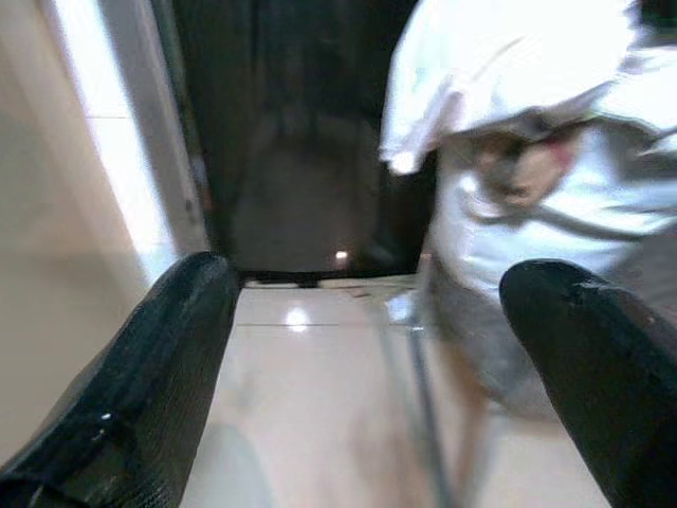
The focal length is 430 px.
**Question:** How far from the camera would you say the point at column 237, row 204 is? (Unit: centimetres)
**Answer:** 95

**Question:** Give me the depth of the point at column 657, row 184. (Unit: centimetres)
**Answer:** 35

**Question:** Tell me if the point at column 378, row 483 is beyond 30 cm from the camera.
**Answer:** yep

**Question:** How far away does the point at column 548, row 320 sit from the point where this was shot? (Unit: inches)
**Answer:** 3

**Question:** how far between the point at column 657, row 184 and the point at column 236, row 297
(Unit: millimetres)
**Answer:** 388

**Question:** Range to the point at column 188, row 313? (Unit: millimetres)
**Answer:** 71

